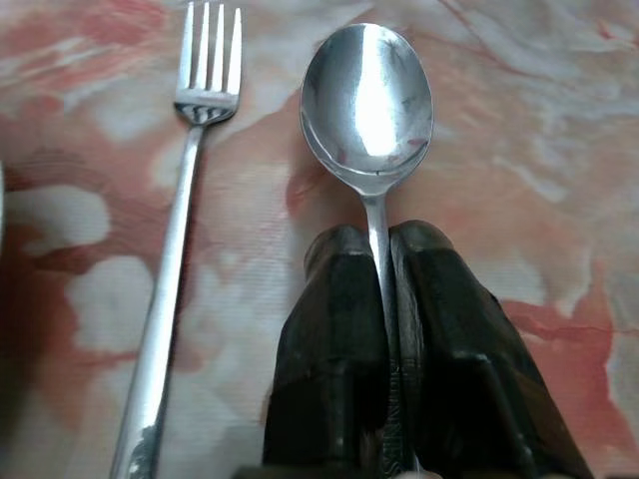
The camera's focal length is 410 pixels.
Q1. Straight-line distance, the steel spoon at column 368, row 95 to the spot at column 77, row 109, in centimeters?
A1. The distance of the steel spoon at column 368, row 95 from the spot at column 77, row 109 is about 10.5 cm.

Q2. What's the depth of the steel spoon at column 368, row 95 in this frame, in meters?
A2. Looking through the camera, the steel spoon at column 368, row 95 is about 0.122 m away.

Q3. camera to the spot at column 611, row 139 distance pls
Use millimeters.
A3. Seen from the camera, the spot at column 611, row 139 lies at a depth of 184 mm.

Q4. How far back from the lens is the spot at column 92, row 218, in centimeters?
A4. The spot at column 92, row 218 lies at roughly 12.3 cm from the camera.

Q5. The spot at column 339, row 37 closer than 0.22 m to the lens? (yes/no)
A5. Yes

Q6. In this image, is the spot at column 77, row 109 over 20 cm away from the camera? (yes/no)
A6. No

